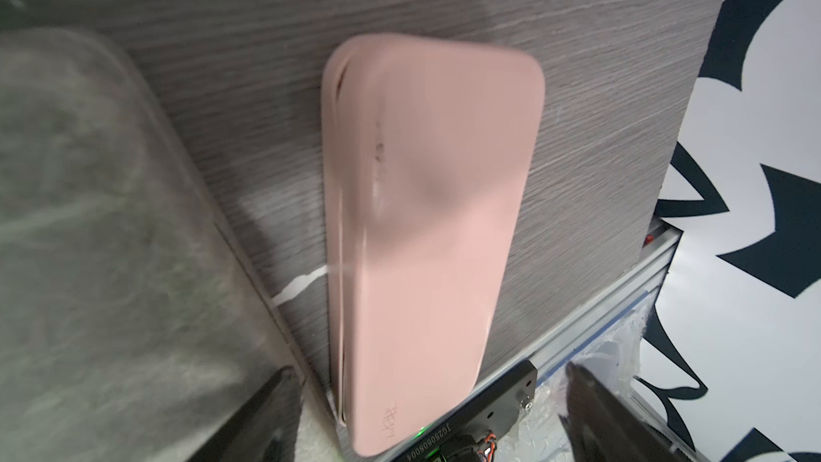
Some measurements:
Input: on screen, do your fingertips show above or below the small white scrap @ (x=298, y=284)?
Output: below
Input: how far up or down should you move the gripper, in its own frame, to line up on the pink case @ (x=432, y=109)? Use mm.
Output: 69 up
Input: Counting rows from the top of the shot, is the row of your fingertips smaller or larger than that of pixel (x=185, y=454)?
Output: smaller
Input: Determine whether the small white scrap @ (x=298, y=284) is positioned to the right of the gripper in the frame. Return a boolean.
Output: false
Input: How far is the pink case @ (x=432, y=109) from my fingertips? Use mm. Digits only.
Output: 71
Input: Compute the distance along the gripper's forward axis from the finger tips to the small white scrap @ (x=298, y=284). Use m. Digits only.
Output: 0.029
